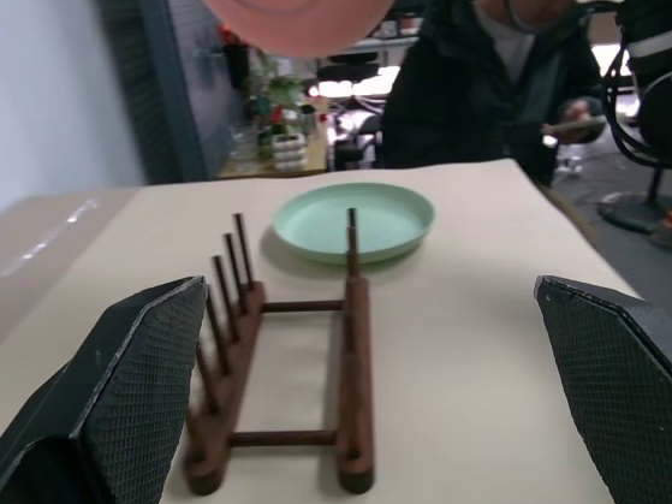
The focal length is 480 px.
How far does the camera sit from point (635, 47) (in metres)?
0.349

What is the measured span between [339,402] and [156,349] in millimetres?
255

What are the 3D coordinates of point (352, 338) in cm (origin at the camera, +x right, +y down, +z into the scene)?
(1.2, 6.6, 35.9)

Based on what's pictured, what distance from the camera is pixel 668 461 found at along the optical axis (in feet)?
0.211

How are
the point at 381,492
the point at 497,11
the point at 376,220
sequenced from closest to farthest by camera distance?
the point at 381,492 < the point at 376,220 < the point at 497,11

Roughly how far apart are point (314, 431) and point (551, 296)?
0.241m

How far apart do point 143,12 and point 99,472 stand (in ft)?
3.625

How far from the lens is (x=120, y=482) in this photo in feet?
0.206

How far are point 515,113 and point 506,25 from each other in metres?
0.178

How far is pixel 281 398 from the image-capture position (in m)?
0.343

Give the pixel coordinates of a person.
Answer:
(501, 69)

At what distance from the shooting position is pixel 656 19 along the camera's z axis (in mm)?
332

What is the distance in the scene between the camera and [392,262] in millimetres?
499

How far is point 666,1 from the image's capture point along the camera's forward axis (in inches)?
12.75

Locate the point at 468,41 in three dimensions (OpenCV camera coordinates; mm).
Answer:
(264, -422, 949)

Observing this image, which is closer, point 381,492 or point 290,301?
point 381,492

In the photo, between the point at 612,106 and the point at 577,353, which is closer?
the point at 577,353

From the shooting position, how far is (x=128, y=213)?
2.197 ft
